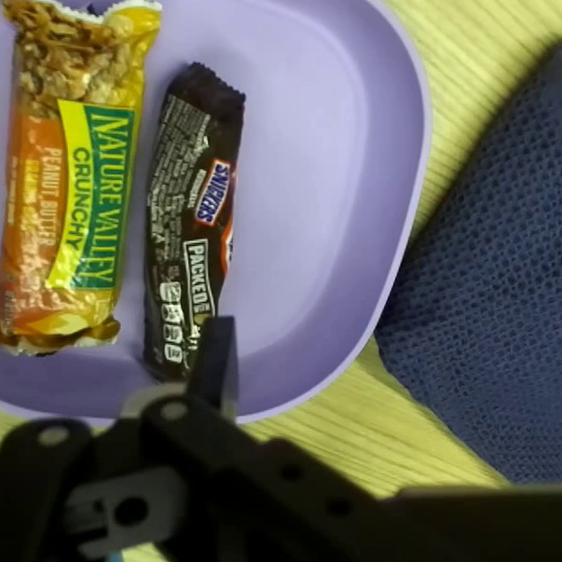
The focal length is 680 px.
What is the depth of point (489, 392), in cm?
33.1
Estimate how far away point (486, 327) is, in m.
0.307
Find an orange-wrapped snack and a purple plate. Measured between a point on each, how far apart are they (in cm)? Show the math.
Orange-wrapped snack: at (81, 49), depth ≈ 22.3 cm
Purple plate: at (267, 17), depth ≈ 25.3 cm
Gap in the image plane ≈ 6.4 cm
Depth gap = 25.3 − 22.3 = 3.0 cm
Straight-line distance = √(gap in the image plane² + depth gap²) = √(6.4² + 3.0²) = 7.1 cm
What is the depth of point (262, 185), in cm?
28.2
